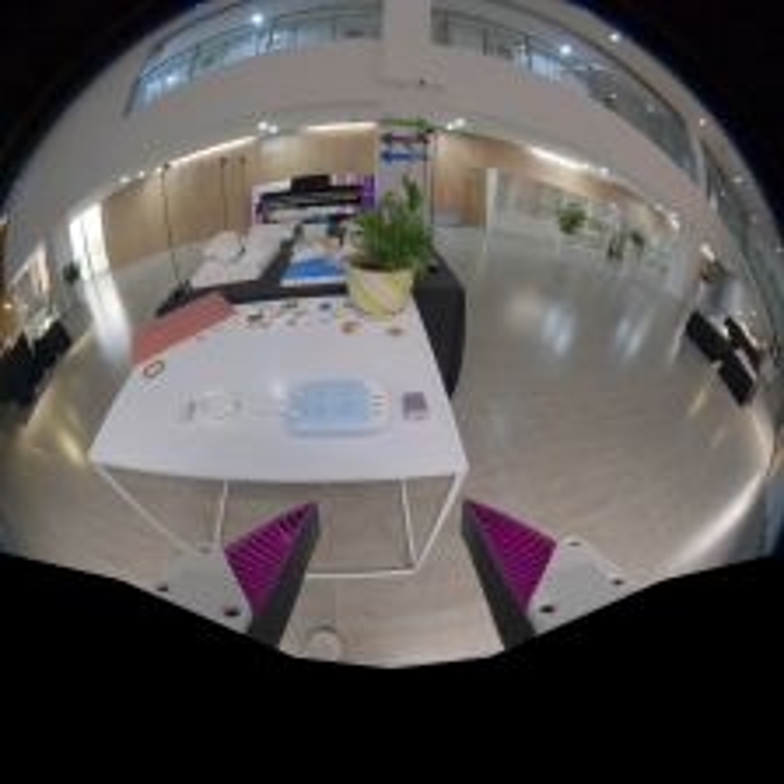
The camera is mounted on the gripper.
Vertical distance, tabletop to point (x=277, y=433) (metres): 0.000
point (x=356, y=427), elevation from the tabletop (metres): 0.022
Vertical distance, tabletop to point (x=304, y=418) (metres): 0.029
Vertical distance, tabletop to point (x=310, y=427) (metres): 0.023
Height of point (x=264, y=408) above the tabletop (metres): 0.000
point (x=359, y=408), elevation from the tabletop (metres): 0.031
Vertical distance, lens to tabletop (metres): 0.399
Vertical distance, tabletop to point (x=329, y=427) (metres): 0.023
